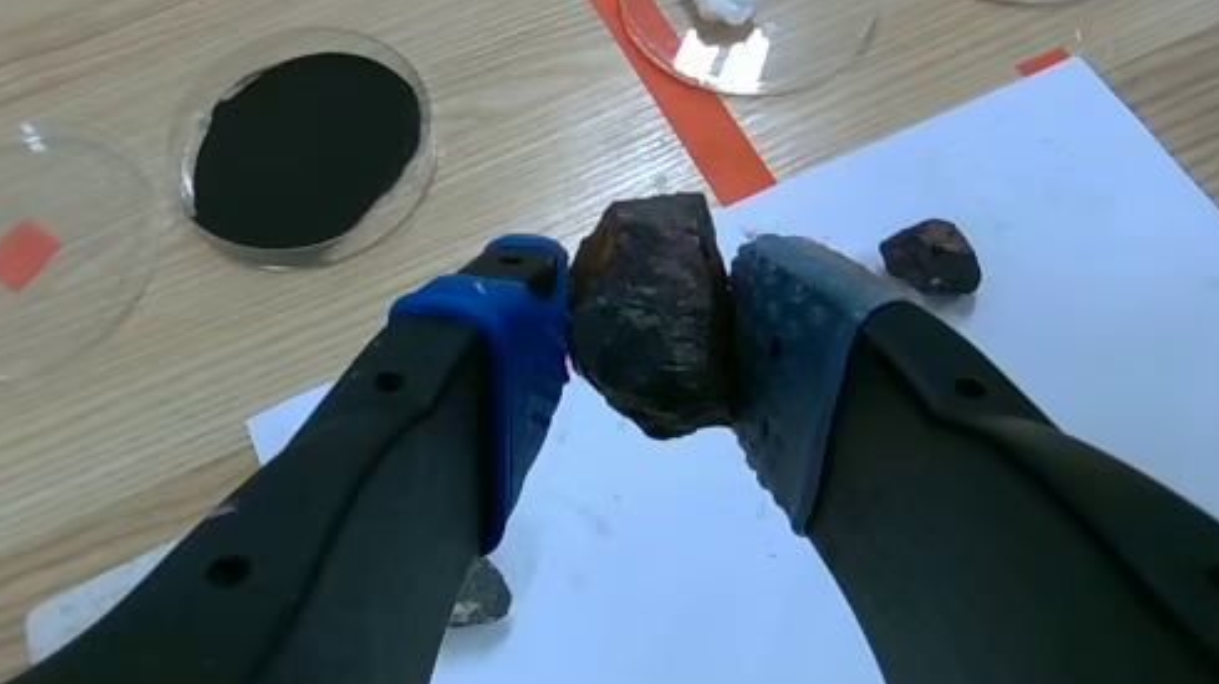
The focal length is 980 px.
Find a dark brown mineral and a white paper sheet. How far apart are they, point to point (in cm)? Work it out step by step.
Dark brown mineral: at (655, 314), depth ≈ 13.1 cm
White paper sheet: at (1125, 332), depth ≈ 28.6 cm
Offset in the image plane ≈ 15.3 cm
Depth offset = 28.6 − 13.1 = 15.5 cm
Distance = √(offset in the image plane² + depth offset²) = √(15.3² + 15.5²) = 21.8 cm
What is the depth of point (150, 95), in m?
0.343
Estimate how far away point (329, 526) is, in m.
0.082
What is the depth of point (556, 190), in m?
0.317
